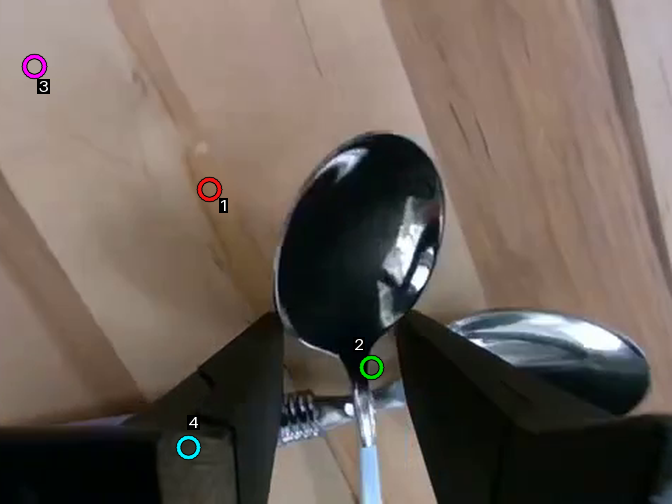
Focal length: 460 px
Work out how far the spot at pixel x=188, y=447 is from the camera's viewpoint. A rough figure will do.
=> 4 centimeters.
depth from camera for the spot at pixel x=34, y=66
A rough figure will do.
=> 9 centimeters.
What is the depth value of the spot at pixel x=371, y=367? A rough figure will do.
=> 12 centimeters.
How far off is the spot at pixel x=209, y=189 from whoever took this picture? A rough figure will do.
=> 10 centimeters.
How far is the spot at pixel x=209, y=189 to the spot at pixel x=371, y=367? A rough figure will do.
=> 6 centimeters.
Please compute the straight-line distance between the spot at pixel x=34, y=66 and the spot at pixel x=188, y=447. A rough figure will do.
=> 9 centimeters.
